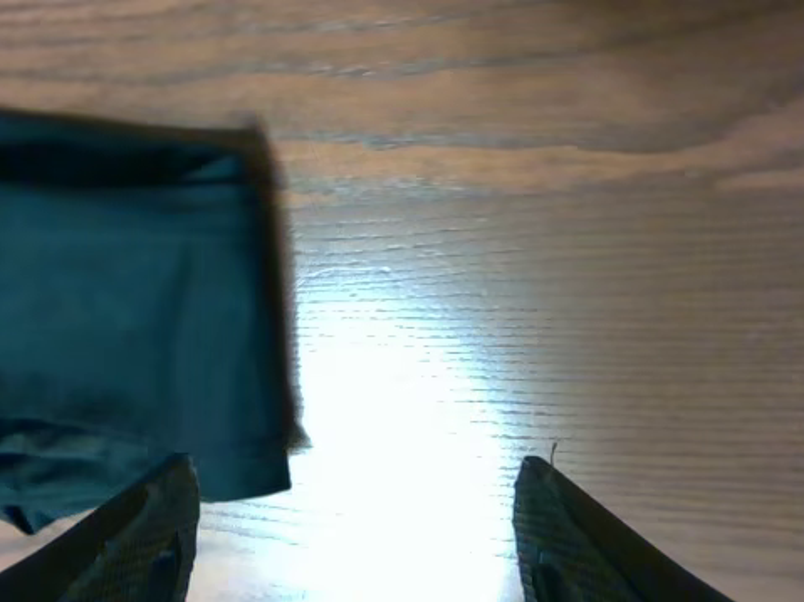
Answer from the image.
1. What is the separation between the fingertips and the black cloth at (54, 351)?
216 millimeters, roughly.
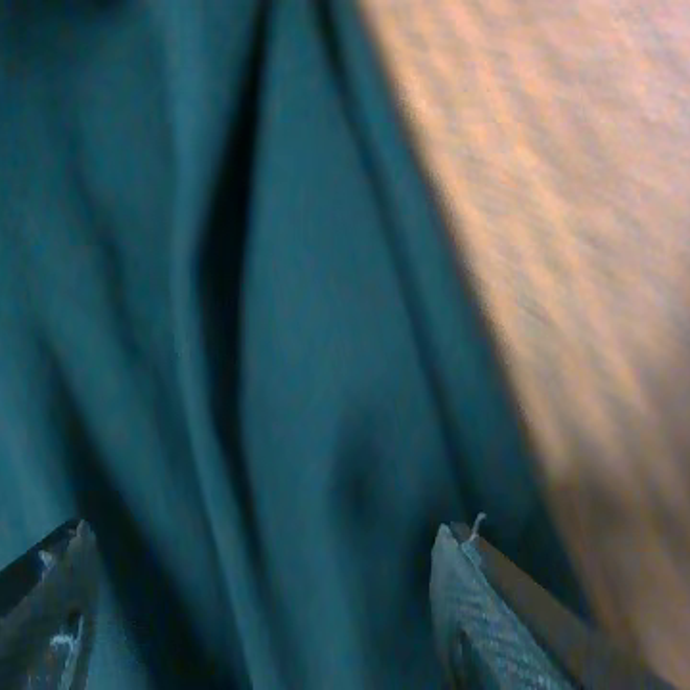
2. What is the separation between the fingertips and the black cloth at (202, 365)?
85 millimeters, roughly.
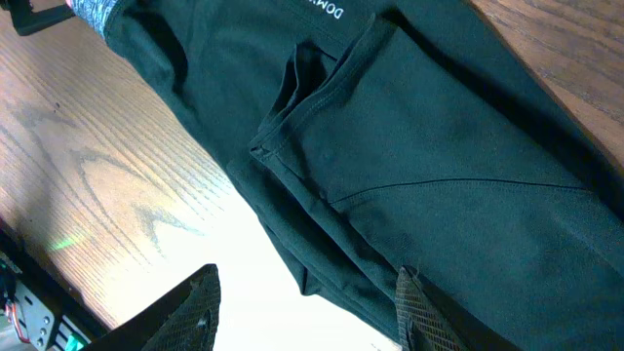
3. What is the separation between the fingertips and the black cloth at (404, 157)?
138 millimeters, roughly.
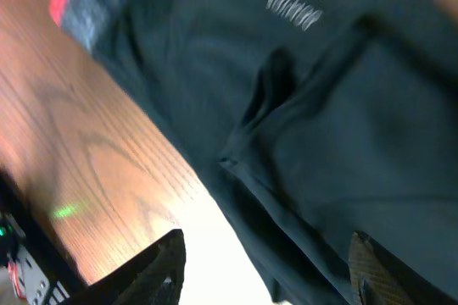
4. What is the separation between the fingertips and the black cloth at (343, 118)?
116 millimeters, roughly.
